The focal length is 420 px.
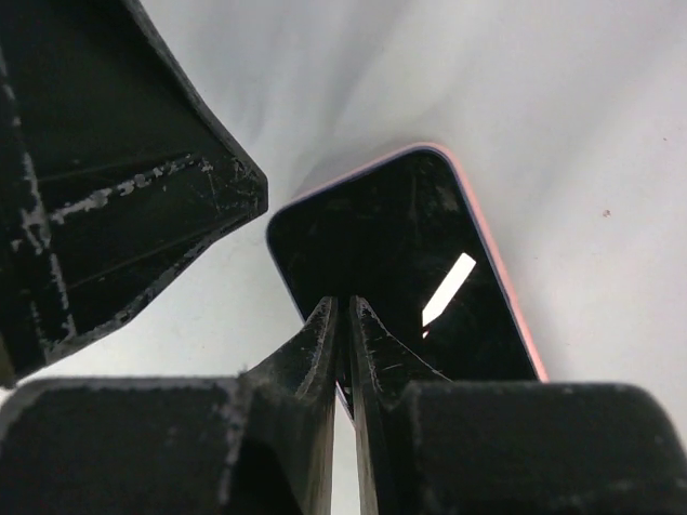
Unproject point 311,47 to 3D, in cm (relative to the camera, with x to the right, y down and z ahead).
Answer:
(-1.3, -8.1, 16.3)

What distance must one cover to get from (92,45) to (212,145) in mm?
36

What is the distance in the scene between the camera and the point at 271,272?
0.18m

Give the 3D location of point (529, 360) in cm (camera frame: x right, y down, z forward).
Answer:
(6.9, 3.8, 15.4)

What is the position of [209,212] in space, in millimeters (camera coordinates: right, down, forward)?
(-36, -12, 114)

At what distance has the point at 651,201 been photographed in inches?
6.16

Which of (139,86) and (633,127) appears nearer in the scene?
(139,86)

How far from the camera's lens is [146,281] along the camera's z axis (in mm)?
91

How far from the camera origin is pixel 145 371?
0.612 ft

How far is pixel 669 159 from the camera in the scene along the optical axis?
0.15 metres

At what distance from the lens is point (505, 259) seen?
0.540 ft

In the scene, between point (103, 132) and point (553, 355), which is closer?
point (103, 132)

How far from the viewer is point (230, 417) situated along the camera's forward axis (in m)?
0.04

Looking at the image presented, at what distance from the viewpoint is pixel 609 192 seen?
15.8 centimetres

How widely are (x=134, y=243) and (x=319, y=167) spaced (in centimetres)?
9.0

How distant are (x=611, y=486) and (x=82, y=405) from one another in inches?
1.60

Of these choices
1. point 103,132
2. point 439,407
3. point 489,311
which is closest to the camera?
point 439,407

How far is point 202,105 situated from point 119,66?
0.02 meters

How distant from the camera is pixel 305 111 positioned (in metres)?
0.17

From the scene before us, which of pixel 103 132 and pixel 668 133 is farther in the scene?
pixel 668 133

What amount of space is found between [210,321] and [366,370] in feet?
0.37

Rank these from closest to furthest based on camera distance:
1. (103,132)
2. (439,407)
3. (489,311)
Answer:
1. (439,407)
2. (103,132)
3. (489,311)

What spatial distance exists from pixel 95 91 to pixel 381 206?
0.09 metres
